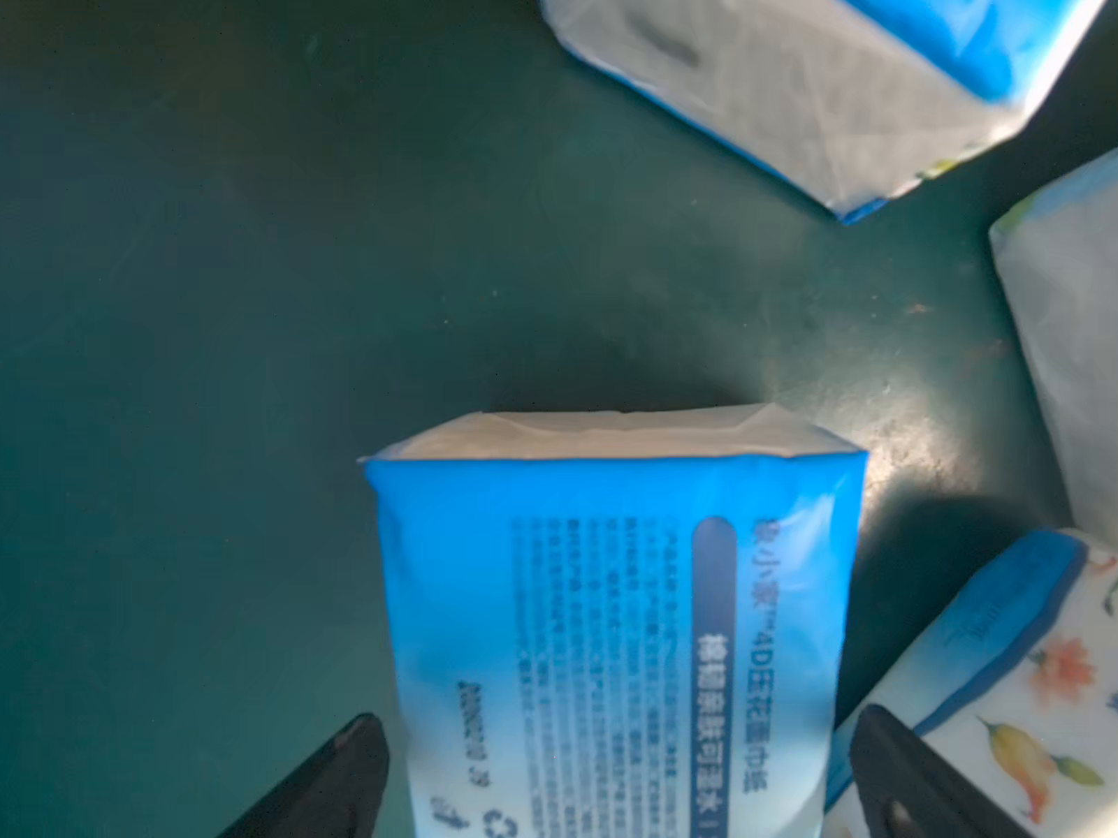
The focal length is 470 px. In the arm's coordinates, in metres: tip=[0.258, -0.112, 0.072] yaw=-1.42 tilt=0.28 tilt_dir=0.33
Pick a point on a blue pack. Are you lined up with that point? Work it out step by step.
Blue pack: pixel (618, 616)
Spot straight below the gripper: (617, 707)
Gap right in the image ≈ 0.000 m
Gap up in the image ≈ 0.023 m
Image right, in the arm's axes = (cos(yaw), sin(yaw)) = (cos(-1.42), sin(-1.42)) = (0.150, -0.989)
Image up, in the arm's axes = (-sin(yaw), cos(yaw)) = (0.989, 0.150)
Move = gap right × image right + gap up × image up = 0.000 × (0.150, -0.989) + 0.023 × (0.989, 0.150) = (0.023, 0.003) m
New position = tip + move = (0.258, -0.112) + (0.023, 0.003) = (0.281, -0.109) m
Length of the move = √(0.023² + 0.003²) = 0.023 m
Lined up (within 0.02 m)? 0.023 ≥ 0.02, so no
